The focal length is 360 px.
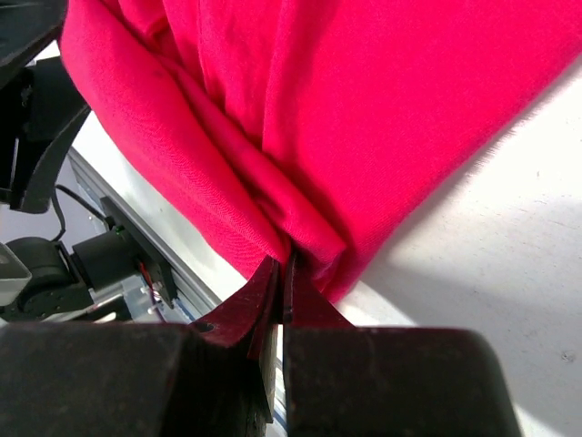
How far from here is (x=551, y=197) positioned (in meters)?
0.081

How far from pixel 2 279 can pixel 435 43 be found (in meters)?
0.265

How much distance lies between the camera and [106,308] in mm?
844

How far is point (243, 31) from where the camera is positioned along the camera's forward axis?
0.424 feet

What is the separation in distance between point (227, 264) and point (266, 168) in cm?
12.7

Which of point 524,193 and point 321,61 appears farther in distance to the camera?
point 321,61

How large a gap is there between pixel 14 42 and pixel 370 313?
217 mm

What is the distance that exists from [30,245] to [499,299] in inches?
17.38

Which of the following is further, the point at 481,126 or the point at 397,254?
the point at 397,254

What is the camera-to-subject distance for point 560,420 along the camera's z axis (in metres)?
0.101

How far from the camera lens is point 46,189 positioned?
244mm

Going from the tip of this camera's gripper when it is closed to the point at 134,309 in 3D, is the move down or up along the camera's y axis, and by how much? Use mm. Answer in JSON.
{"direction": "down", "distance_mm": 179}

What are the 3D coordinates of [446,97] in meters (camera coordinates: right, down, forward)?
(0.038, -0.031, 0.091)

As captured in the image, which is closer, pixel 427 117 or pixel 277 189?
pixel 427 117

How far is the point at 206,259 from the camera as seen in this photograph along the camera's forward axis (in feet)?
0.933

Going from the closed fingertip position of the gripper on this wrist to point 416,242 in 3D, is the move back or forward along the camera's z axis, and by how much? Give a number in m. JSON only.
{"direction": "back", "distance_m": 0.033}

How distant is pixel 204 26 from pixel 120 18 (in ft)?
0.189

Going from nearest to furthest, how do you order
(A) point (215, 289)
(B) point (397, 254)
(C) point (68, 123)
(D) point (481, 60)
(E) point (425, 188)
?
(D) point (481, 60) < (E) point (425, 188) < (B) point (397, 254) < (C) point (68, 123) < (A) point (215, 289)

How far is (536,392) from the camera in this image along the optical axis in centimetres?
10.4

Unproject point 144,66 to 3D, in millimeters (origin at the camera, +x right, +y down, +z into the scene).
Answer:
(-67, -65, 155)

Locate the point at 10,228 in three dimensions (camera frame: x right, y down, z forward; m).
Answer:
(-0.490, 0.021, 0.601)

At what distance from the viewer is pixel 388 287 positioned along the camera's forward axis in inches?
5.31

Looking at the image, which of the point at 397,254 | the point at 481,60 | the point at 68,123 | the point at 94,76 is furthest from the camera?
the point at 68,123

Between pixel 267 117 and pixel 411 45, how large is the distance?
5.8cm

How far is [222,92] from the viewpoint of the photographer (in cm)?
14.9

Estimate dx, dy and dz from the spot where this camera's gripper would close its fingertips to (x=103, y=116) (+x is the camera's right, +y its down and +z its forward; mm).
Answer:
(-83, -64, 12)

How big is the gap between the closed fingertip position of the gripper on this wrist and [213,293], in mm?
179
